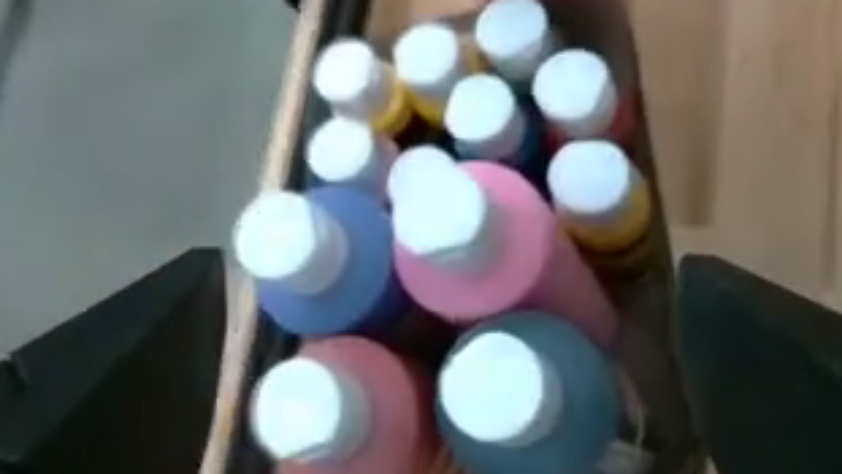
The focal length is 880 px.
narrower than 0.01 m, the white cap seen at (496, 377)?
No.

